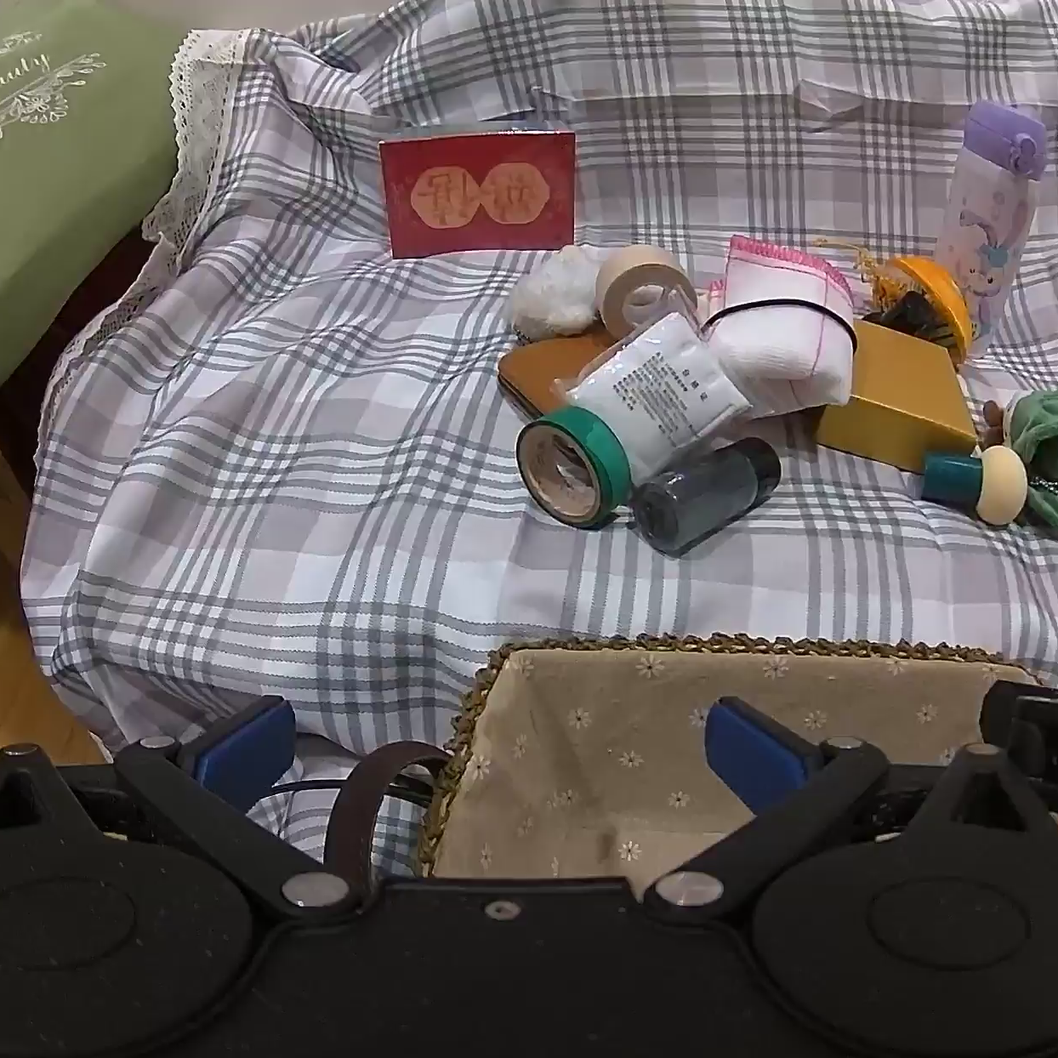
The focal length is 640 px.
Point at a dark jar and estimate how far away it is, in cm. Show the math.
Pixel: (703, 498)
Endpoints: (685, 458), (728, 526)
Apparent size = sqrt((728 - 685)^2 + (526 - 458)^2) = 80 px
Real size: about 3.2 cm
Depth = focal length * real size / apparent size = 640 * 3.2 / 80 = 25.6 cm
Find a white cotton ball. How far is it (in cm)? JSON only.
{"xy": [554, 294], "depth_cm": 31.2}
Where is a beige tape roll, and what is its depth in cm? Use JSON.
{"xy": [639, 286], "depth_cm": 28.1}
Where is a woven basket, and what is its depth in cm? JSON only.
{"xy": [482, 694], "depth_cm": 21.6}
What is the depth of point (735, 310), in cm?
26.6
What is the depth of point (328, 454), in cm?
30.3
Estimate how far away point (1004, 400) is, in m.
0.31
